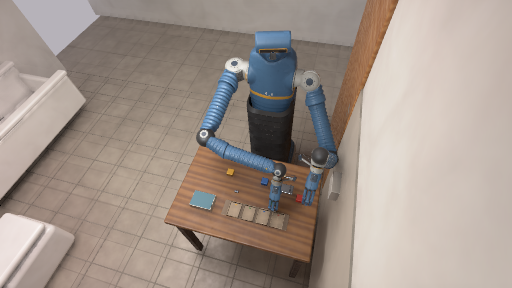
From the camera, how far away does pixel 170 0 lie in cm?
395.3

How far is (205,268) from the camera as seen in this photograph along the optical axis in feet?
7.13

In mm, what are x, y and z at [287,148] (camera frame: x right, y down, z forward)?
(268, 38, 2245)

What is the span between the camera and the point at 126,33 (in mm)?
4206

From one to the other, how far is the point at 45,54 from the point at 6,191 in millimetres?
1886

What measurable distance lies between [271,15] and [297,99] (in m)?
1.39

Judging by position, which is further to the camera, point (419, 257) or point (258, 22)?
point (258, 22)

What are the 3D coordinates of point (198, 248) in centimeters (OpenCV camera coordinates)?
(-47.4, 86.2, 217.4)

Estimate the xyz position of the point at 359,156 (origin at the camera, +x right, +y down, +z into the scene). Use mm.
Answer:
(477, 58, 1216)

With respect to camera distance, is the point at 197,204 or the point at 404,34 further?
the point at 197,204

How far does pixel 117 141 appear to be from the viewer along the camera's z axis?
9.727ft

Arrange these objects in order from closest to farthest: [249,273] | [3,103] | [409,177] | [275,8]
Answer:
[409,177] → [249,273] → [3,103] → [275,8]

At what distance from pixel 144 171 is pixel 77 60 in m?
2.38

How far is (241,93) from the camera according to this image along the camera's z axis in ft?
10.92

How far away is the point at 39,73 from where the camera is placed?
11.035ft

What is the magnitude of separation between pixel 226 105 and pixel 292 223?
82.7cm

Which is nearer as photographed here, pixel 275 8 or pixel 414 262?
pixel 414 262

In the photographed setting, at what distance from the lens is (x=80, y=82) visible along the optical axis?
3.57 metres

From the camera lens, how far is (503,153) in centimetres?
34.3

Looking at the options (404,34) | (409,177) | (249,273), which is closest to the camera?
(409,177)

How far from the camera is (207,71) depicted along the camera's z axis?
3.60 metres

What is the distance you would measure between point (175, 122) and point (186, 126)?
0.506ft

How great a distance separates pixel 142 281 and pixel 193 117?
5.738 feet
